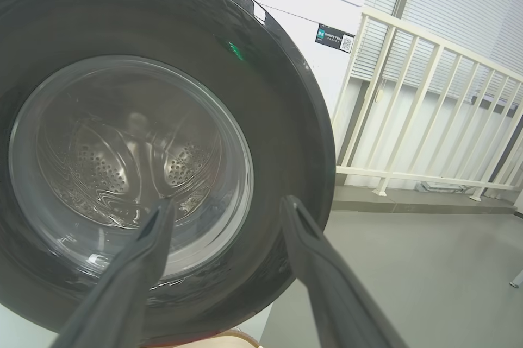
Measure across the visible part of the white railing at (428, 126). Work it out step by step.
Real size ~ 74.2 cm
Edge pixels: (404, 179), (464, 48)
Size in the image = sqrt((464 - 404)**2 + (179 - 48)**2) = 144 px
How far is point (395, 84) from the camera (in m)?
1.372
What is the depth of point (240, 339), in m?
0.526
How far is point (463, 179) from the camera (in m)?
1.655
